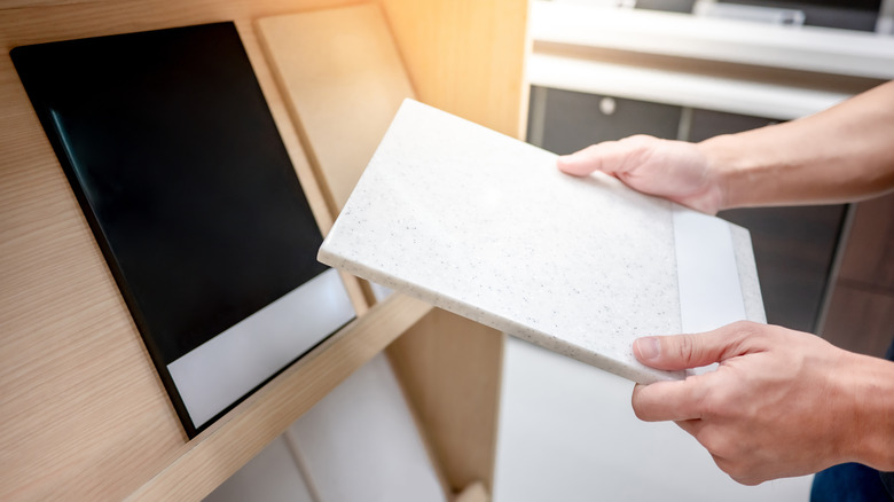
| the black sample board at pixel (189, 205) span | 24.1cm |
